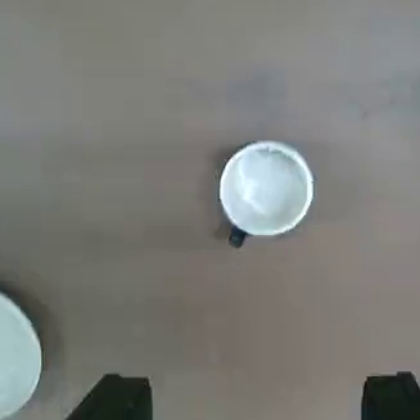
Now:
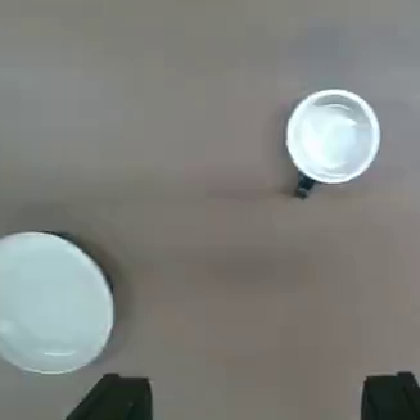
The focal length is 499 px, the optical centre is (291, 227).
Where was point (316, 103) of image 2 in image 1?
[247, 158]
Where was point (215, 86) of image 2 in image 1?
[143, 129]
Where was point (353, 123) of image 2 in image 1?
[287, 177]
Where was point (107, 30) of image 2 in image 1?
[24, 67]
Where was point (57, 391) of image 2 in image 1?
out of view
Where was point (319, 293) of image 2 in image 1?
[255, 333]
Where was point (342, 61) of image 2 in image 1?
[274, 105]
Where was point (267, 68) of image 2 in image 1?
[198, 111]
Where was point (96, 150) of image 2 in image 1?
[18, 193]
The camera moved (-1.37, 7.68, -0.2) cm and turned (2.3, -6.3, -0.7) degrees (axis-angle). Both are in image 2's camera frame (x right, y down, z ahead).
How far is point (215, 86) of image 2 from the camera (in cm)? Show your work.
Match in image 1: (143, 129)
Lens distortion: small
Without the rotation = (143, 129) rotated by (-2.3, 6.3, 0.7) degrees = (203, 150)
Shift in y = 150 − 86 = 64 px
Pixels from centre = 150 − 227 = -77 px
Depth = (focal length × move down − pixels from centre × move ahead) ÷ shift = (499 × 7.68 − (-77) × (-0.2)) ÷ 64 = (3832.32 − 15.4) ÷ 64 = 3816.92 ÷ 64 = 59.6 cm
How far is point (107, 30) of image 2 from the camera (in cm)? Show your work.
Match in image 1: (24, 67)
Lens distortion: small
Without the rotation = (24, 67) rotated by (-2.3, 6.3, 0.7) degrees = (95, 93)
Shift in y = 93 − 30 = 63 px
Pixels from centre = 93 − 227 = -134 px
Depth = (focal length × move down − pixels from centre × move ahead) ÷ shift = (499 × 7.68 − (-134) × (-0.2)) ÷ 63 = (3832.32 − 26.8) ÷ 63 = 3805.52 ÷ 63 = 60.4 cm
